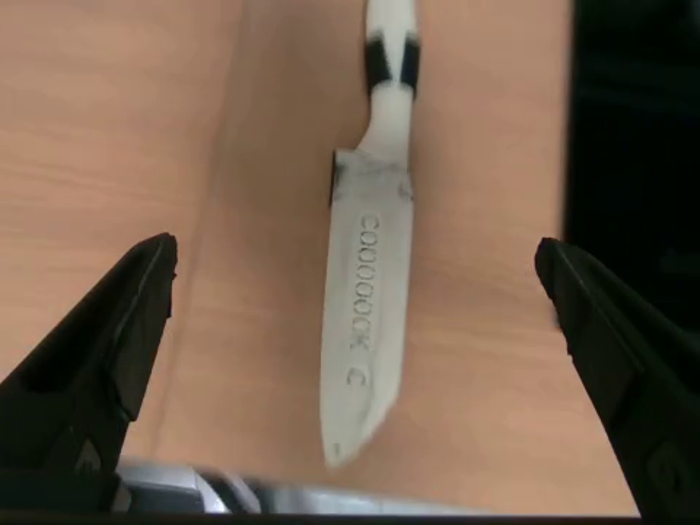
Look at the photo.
[request] Looking at this photo, would you say the spot at (355, 85) is nearer to the camera than the knife at (369, 277)? Write 1 for yes and 0 for no.
[reply] 0
[request] Could you estimate how far the spot at (215, 296) is from the camera in millimeters?
[reply] 258
[request] How far is the spot at (334, 223) from where the picture was taken in millimeters?
[reply] 266
[request] the depth at the spot at (15, 120) in millimeters?
[reply] 270
[request] How far away from the viewer does the spot at (464, 153) sit in millimeters?
[reply] 295
[request] Can you tell how far the spot at (646, 102) is from the camera in millimeters?
[reply] 315
[request] Need depth of the spot at (302, 388) from the camera. Give it in millimeters.
[reply] 251
